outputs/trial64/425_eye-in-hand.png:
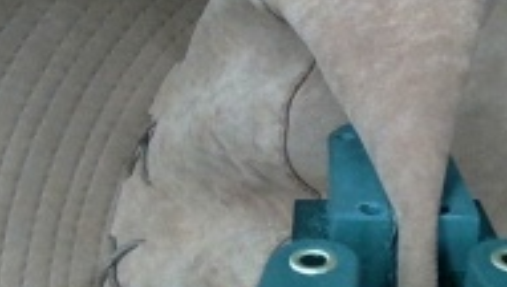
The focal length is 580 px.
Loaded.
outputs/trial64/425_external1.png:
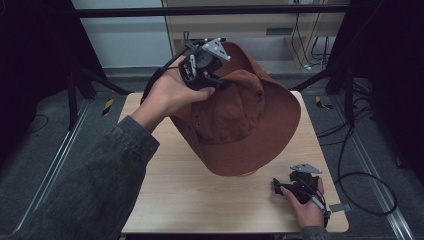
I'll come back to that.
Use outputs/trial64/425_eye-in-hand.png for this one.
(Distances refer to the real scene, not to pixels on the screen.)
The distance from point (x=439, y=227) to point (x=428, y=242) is 0.3 centimeters.
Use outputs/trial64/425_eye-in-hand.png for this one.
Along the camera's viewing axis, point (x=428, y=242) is 8.3 centimeters out.
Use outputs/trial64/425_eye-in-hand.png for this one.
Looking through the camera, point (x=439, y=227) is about 8.4 centimeters away.
